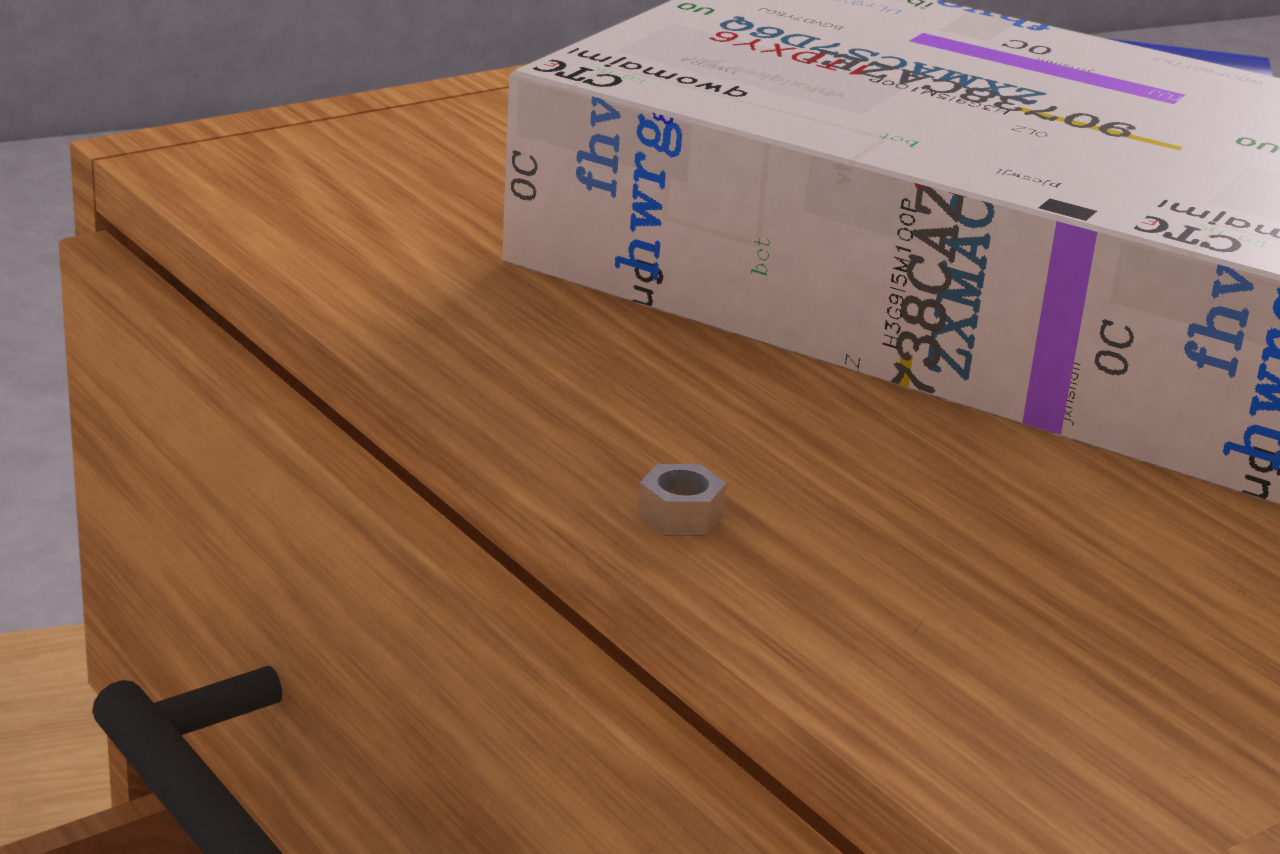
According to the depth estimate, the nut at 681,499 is 14.2 in from the camera.
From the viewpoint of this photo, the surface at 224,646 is 18.3 in away.
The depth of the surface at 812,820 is 20.3 in.
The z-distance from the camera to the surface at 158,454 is 18.5 in.
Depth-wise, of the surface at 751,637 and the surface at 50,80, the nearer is the surface at 751,637.
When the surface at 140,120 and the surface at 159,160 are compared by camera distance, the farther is the surface at 140,120.
